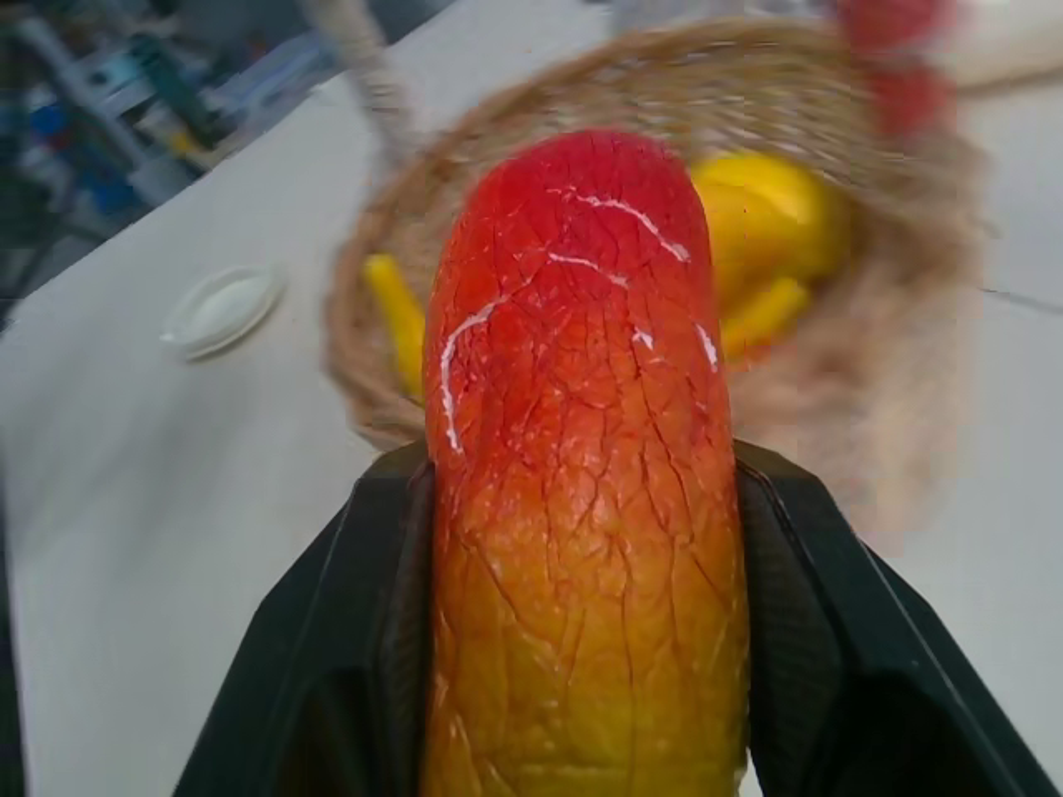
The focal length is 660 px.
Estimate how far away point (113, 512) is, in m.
0.384
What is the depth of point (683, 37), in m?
0.253
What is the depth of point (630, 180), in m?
0.092
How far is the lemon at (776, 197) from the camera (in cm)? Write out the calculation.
Actual span ≈ 5.9 cm
Opposite edges: (738, 155), (838, 266)
Apparent span = sqrt((838 - 738)^2 + (266 - 155)^2) = 149 px
Distance from the camera = focal length * actual span / apparent span = 660 * 5.9 / 149 = 26.1 cm
